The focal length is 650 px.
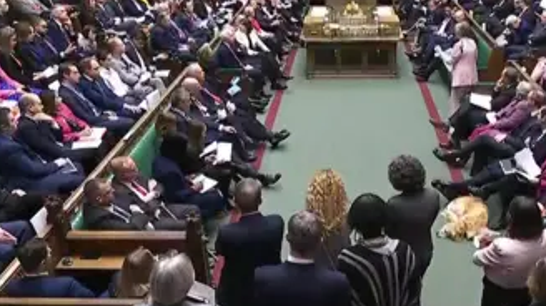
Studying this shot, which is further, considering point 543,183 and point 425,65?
point 425,65

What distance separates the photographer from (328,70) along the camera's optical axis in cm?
1105

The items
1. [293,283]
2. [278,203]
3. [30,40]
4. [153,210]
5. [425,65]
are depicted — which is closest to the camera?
[293,283]

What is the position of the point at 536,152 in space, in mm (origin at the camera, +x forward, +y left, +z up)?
(5694, -2419, 5)

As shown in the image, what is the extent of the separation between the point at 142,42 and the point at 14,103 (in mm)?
3167

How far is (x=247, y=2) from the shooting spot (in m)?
12.8

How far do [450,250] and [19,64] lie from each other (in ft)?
18.1

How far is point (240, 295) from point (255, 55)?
681cm

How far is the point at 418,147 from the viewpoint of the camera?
305 inches

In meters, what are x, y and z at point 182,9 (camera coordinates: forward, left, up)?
(11.10, 1.50, 2.43)

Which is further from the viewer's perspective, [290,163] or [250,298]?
[290,163]

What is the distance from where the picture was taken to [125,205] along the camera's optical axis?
15.7 feet

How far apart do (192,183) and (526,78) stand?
3843 millimetres

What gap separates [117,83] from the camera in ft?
26.1

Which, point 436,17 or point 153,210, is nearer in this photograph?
point 153,210

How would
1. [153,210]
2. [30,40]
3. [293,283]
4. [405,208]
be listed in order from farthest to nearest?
[30,40] → [153,210] → [405,208] → [293,283]

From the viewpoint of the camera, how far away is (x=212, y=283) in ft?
16.0

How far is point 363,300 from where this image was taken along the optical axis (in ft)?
9.83

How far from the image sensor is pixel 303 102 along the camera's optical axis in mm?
9705

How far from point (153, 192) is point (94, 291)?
1.07 metres

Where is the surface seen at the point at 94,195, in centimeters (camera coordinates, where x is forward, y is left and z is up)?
(454, 119, -28)

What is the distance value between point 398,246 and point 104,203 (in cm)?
234

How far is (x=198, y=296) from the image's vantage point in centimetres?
298
